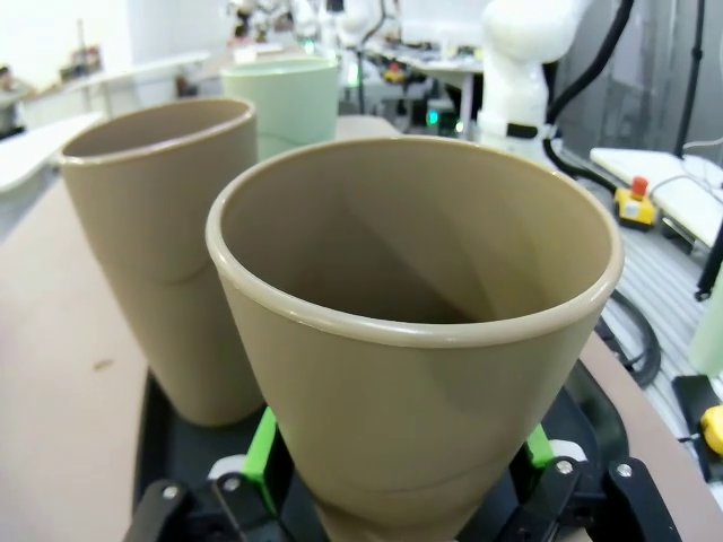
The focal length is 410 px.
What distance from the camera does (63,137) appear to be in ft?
2.716

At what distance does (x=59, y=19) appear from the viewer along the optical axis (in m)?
2.514

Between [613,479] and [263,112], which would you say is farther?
[263,112]

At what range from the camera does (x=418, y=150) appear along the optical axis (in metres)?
0.113

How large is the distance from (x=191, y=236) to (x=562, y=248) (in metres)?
0.116

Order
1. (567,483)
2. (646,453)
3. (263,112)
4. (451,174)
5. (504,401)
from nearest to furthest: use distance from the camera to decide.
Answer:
(504,401)
(567,483)
(451,174)
(646,453)
(263,112)

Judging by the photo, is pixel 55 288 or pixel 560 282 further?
pixel 55 288

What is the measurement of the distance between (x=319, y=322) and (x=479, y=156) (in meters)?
0.081

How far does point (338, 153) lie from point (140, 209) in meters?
0.068

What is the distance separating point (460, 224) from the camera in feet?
0.394

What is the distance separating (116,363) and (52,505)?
0.114 metres

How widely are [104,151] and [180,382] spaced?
11.4cm

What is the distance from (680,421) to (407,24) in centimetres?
230.5

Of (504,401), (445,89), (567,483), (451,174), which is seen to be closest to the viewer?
(504,401)

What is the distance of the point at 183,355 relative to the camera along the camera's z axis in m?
0.166

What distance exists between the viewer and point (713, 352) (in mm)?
376

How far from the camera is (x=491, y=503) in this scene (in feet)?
0.573

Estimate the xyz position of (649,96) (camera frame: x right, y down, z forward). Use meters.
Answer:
(2.248, -1.414, 2.420)

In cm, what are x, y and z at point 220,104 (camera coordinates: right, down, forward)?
(-6.4, -7.9, 16.8)

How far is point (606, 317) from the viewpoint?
49.5 cm

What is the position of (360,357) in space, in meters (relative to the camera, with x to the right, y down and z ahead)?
(0.000, 0.011, 0.054)

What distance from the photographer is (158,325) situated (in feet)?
0.502

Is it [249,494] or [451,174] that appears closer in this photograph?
[249,494]
